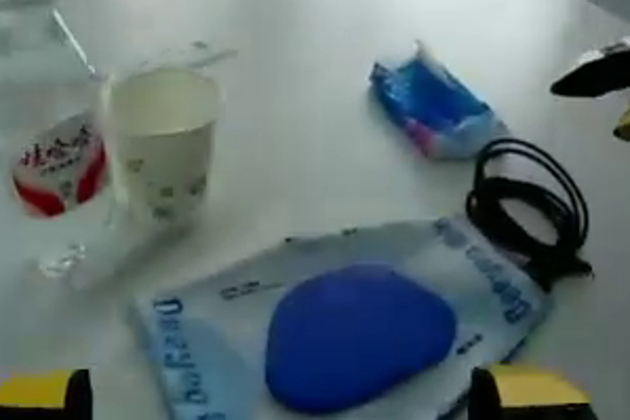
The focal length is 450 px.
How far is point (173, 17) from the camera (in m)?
0.511
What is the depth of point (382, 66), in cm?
42.7
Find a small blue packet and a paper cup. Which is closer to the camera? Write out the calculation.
Small blue packet: pixel (432, 106), depth ≈ 39.3 cm
Paper cup: pixel (161, 110), depth ≈ 25.0 cm
Comparison: 25.0 < 39.3
Answer: paper cup
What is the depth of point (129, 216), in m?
0.260
